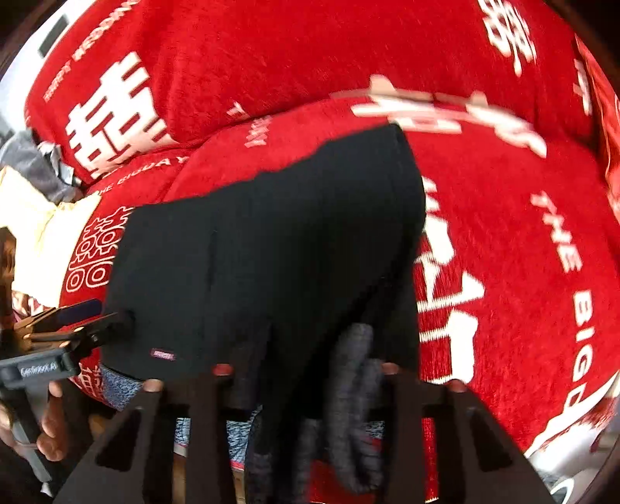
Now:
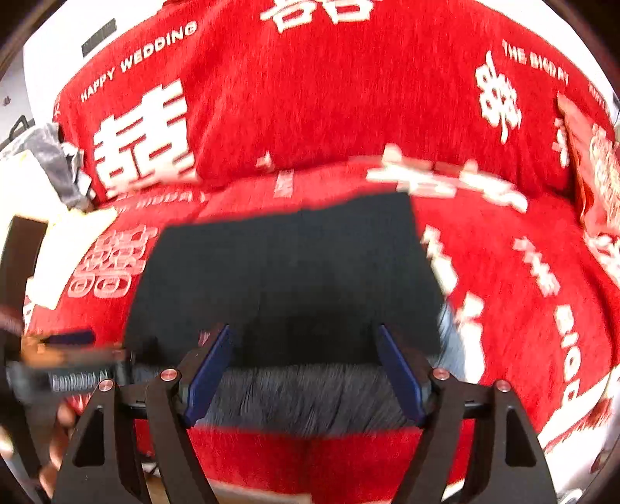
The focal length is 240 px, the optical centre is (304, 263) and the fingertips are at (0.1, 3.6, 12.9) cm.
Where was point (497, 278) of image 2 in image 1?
[508, 244]
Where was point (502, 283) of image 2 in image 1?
[514, 254]
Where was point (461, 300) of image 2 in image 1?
[460, 279]
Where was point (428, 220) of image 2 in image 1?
[425, 165]
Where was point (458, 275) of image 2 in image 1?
[460, 242]
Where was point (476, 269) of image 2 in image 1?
[481, 233]
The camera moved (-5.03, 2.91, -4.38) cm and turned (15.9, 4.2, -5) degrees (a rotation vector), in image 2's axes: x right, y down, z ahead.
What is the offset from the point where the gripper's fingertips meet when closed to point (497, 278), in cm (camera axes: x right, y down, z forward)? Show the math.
Match in image 1: (508, 244)
Lens distortion: too large to triangulate
Depth by eye ≈ 20.6 cm
Right of the camera ≈ 22.0 cm
Down from the camera ≈ 1.7 cm
From the fingertips = (right, down, depth) − fingertips = (22.0, 1.7, 20.6) − (0.1, 3.6, 12.9) = (21.9, -1.9, 7.7) cm
Between the fingers? no
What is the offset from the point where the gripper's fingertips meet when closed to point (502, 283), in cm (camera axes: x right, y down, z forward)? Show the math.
Match in image 1: (514, 254)
Lens distortion: too large to triangulate
Depth by eye ≈ 20.1 cm
Right of the camera ≈ 22.4 cm
Down from the camera ≈ 2.2 cm
From the fingertips = (right, down, depth) − fingertips = (22.4, 2.2, 20.1) − (0.1, 3.6, 12.9) = (22.3, -1.4, 7.2) cm
Between the fingers? no
